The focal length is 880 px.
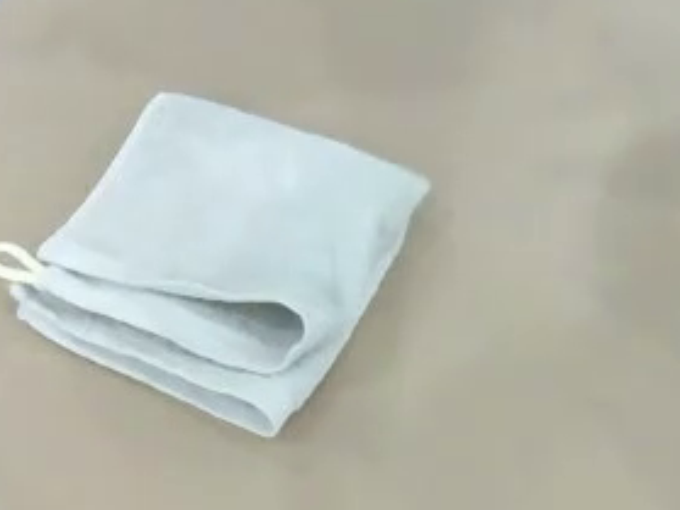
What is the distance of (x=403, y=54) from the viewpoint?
0.611 metres

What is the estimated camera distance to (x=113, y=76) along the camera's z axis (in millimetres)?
585

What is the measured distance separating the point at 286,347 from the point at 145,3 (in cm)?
30.9

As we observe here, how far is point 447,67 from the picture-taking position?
1.988ft

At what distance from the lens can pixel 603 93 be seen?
0.606 metres

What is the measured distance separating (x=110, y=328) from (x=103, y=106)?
171 mm

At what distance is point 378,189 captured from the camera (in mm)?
538

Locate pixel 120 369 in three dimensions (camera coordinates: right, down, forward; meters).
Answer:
(-0.118, 0.060, 0.462)

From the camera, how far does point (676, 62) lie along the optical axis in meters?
0.634

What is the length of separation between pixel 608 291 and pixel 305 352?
18.7 centimetres

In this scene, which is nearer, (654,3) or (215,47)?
(215,47)

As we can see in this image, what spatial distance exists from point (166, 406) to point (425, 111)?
26.2cm

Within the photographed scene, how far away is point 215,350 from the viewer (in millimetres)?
467

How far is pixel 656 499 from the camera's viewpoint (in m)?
0.440

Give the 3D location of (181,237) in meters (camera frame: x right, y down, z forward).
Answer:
(-0.092, -0.011, 0.510)

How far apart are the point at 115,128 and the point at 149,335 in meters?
0.158

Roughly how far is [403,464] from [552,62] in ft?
1.069

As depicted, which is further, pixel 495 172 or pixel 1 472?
pixel 495 172

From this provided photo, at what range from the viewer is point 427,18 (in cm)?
63.4

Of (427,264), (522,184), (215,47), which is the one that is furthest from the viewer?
(215,47)

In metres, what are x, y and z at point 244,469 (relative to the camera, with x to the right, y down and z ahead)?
(-0.048, 0.108, 0.435)

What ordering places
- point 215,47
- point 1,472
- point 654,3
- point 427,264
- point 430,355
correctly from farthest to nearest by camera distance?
point 654,3 > point 215,47 > point 427,264 > point 430,355 > point 1,472
